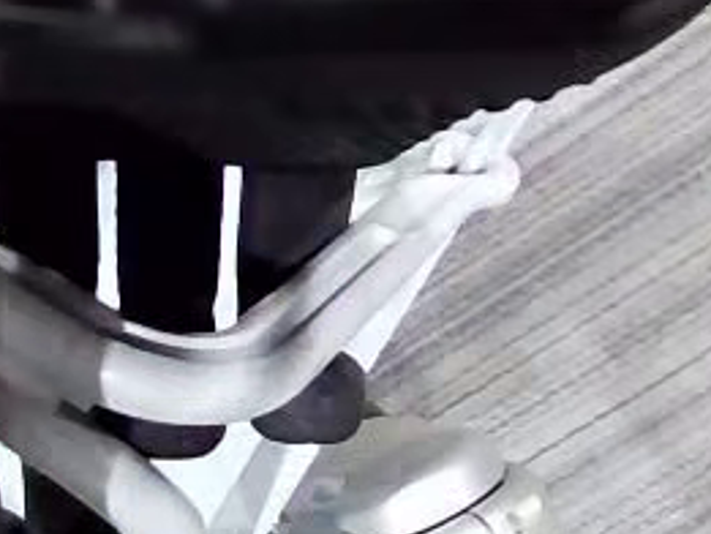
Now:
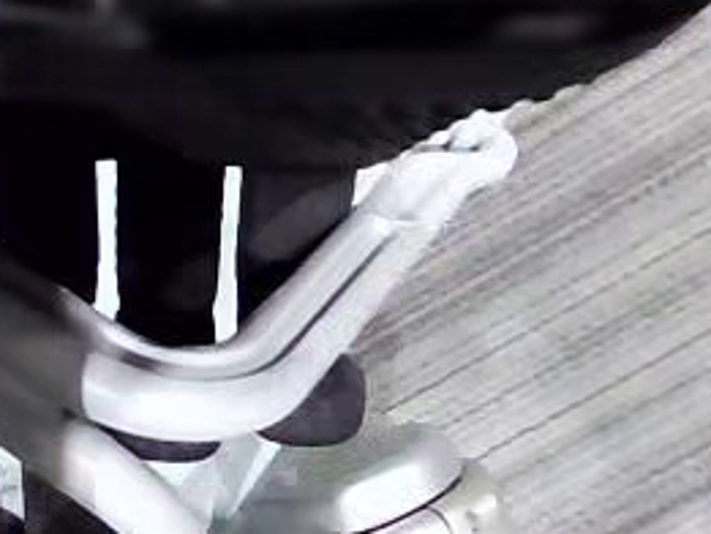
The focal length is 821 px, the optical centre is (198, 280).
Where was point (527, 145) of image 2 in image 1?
[556, 147]
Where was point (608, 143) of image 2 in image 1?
[638, 141]
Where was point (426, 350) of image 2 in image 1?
[467, 356]
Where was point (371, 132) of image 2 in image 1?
on the gripper
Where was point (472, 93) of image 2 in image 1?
on the gripper
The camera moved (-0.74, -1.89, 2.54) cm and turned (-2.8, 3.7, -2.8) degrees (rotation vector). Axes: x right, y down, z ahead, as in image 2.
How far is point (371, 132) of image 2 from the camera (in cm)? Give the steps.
Match in image 1: it moves with the camera, so can't triangulate
Estimated depth ≈ 6.9 cm
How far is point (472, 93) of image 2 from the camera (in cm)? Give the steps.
Match in image 1: it moves with the camera, so can't triangulate
Estimated depth ≈ 6.4 cm
